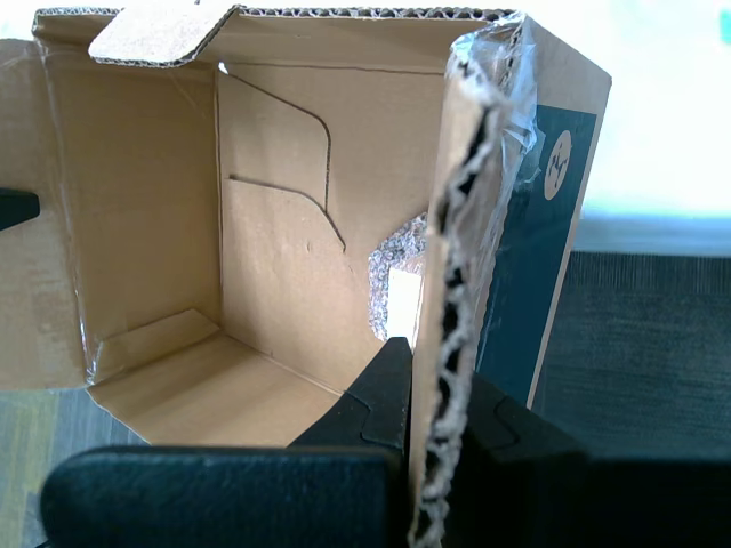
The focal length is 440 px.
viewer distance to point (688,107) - 205 mm.
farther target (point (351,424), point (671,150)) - Point (671,150).
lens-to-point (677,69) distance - 207 mm.
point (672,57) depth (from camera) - 208 mm.
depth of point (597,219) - 223 mm.
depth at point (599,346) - 239 mm.
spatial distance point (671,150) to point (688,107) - 21 mm.
